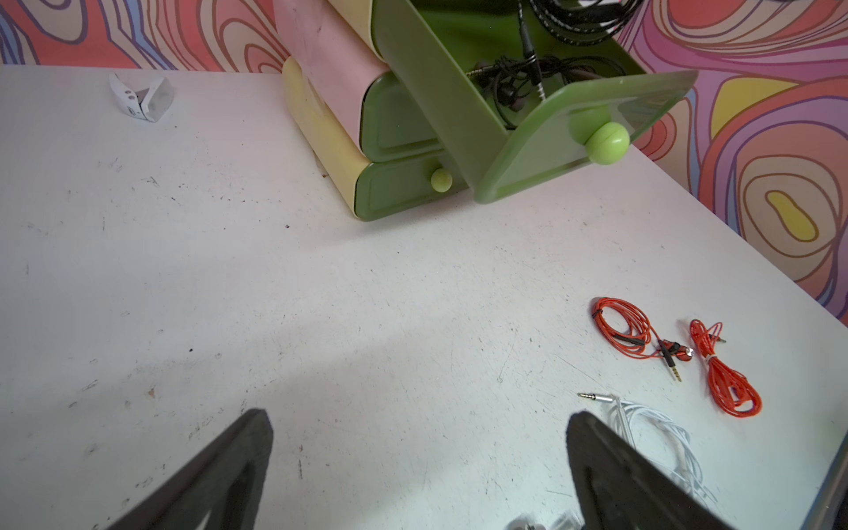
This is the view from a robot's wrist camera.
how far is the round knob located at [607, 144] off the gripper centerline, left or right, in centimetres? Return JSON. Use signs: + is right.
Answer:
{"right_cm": 11.0}
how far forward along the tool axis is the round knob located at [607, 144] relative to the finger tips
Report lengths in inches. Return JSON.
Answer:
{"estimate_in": 5.0}
